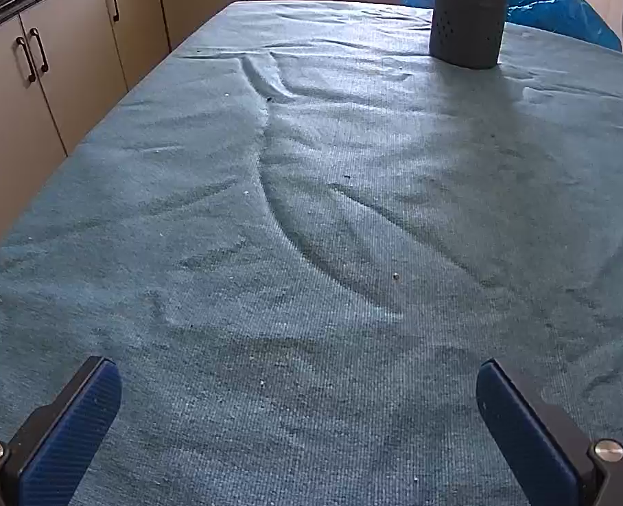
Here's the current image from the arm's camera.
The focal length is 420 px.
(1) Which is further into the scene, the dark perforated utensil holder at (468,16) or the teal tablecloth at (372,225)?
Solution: dark perforated utensil holder
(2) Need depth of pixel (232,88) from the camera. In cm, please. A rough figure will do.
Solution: 33
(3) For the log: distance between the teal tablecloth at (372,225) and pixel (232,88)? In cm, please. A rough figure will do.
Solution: 19
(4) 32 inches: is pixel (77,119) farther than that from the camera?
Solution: Yes
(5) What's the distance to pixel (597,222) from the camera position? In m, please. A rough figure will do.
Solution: 0.22
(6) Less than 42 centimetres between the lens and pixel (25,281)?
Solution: Yes
